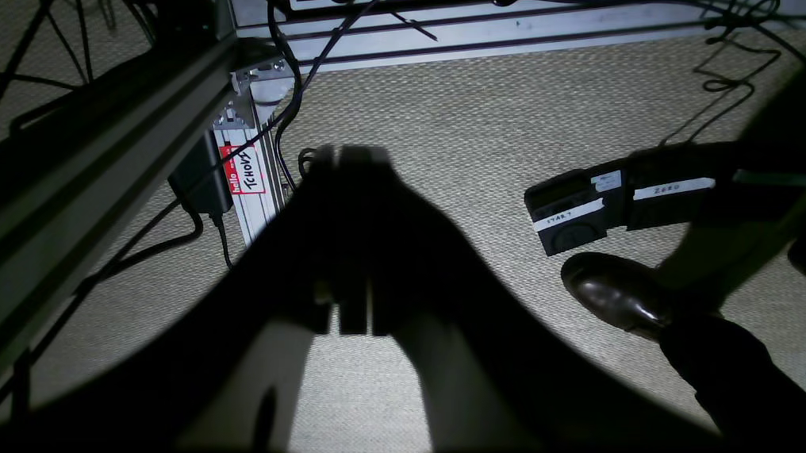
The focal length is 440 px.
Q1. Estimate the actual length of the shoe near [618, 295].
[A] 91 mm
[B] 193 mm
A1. B

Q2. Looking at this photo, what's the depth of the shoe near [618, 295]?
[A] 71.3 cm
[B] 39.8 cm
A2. A

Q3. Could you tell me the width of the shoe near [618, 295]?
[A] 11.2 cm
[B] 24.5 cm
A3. A

